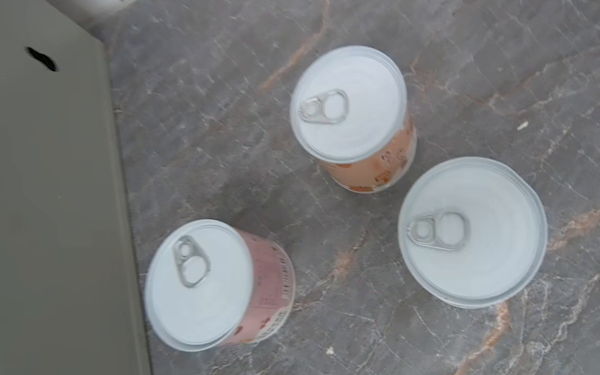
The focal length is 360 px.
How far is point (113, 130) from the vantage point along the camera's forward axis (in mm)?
397

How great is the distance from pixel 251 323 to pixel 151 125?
22.9 centimetres

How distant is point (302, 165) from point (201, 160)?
3.89 inches

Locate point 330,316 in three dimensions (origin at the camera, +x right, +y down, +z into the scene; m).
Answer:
(0.024, 0.087, 0.258)

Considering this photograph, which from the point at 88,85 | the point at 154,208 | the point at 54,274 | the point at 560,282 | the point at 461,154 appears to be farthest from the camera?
the point at 88,85

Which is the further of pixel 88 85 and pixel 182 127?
pixel 88 85

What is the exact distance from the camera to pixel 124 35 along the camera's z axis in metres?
0.440

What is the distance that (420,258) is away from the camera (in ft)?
0.610

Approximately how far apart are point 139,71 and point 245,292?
0.929 feet

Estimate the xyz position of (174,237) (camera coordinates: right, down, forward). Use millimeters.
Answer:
(-78, 31, 254)

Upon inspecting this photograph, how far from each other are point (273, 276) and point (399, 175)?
0.366 ft

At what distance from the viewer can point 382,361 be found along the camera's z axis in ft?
0.768

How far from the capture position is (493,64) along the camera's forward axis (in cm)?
26.1

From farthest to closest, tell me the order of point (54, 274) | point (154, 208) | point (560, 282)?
point (154, 208) > point (54, 274) > point (560, 282)

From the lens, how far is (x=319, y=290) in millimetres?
267

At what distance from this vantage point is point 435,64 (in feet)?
0.919

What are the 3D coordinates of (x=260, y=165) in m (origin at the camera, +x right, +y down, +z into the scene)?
(-0.030, -0.016, 0.320)

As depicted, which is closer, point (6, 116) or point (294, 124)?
point (294, 124)

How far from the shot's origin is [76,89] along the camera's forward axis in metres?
0.378

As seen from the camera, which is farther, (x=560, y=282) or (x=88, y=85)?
(x=88, y=85)

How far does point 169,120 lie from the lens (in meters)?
0.376

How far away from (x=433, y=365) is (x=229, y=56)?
0.308 meters

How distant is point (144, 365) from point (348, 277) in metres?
0.175
